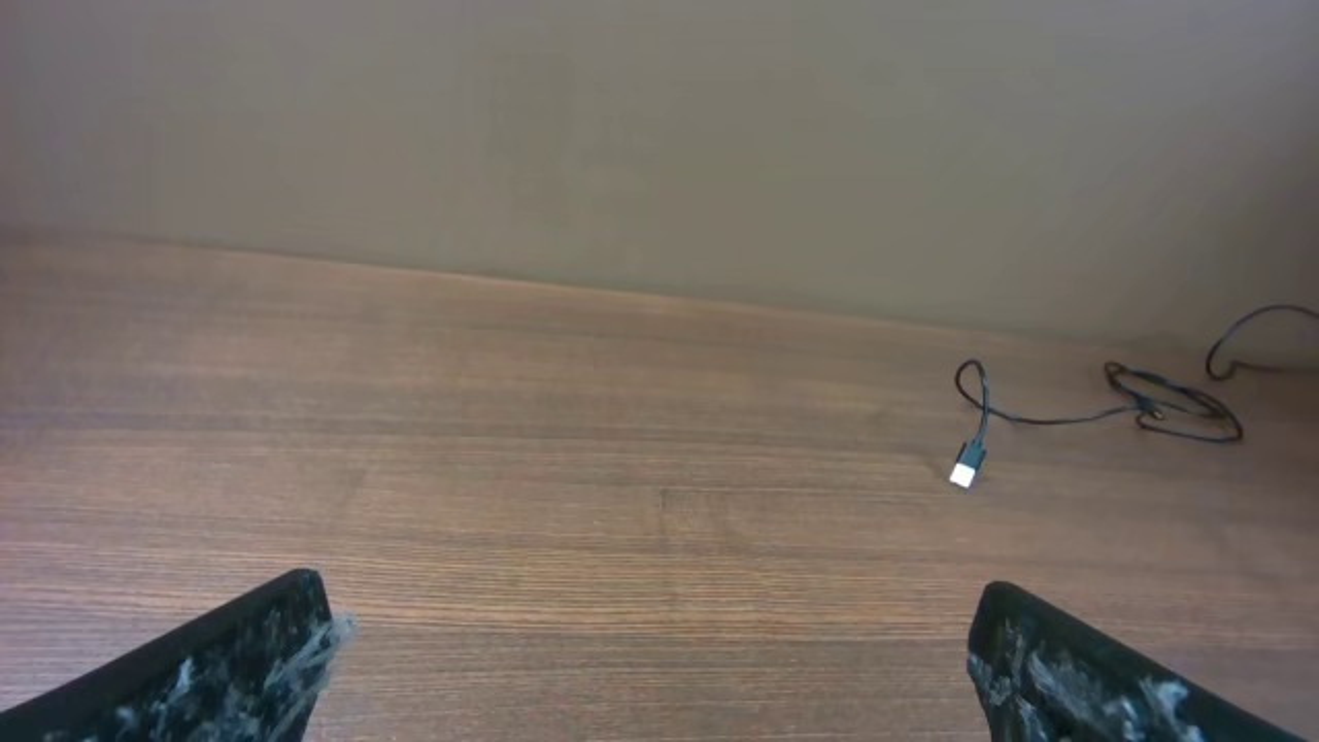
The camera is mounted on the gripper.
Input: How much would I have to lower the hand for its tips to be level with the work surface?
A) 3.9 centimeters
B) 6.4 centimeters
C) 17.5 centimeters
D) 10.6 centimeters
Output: C)
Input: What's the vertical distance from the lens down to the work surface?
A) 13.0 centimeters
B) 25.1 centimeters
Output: B)
